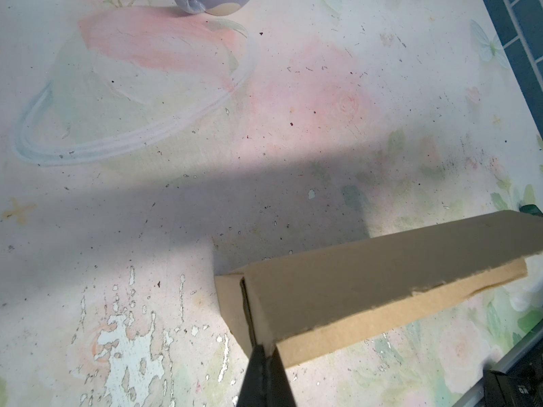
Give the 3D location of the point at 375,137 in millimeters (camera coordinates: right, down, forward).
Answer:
(151, -88, 348)

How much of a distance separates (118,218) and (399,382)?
36.8cm

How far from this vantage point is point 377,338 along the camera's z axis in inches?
10.89

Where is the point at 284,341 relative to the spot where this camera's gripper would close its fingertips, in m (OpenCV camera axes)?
(0.010, -0.004, 0.003)

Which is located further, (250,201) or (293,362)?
(250,201)

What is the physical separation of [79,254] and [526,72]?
868mm

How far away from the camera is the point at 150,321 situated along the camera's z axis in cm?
20.5

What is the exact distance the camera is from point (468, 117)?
16.94 inches

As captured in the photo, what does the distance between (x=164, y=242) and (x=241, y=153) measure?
125 mm

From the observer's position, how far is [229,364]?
8.55 inches

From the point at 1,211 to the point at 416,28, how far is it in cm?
61.5

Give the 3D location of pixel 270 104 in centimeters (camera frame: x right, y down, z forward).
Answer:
(-0.3, -11.5, 30.1)

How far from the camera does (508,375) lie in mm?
313

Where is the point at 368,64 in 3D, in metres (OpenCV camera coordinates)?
(0.148, -0.197, 0.375)

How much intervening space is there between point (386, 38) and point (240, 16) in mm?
245

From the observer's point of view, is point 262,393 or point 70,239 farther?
point 70,239

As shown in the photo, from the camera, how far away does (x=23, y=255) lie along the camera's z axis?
0.19 metres

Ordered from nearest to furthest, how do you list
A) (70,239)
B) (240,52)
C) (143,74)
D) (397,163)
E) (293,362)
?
(293,362)
(70,239)
(143,74)
(240,52)
(397,163)

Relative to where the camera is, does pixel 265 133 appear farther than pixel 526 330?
No

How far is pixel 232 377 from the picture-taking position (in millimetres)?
215

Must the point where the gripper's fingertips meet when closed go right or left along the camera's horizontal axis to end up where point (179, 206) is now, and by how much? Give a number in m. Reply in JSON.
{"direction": "left", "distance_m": 0.093}

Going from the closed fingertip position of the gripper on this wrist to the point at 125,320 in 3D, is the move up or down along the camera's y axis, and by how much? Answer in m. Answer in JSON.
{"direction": "down", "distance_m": 0.043}

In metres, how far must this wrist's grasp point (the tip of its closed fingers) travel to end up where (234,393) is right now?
0.17

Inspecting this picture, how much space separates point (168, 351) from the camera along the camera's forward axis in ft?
0.67

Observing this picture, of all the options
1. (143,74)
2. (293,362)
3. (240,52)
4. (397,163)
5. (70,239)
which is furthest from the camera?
(397,163)

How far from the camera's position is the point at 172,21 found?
11.11 inches

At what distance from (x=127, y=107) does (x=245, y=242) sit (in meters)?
0.18
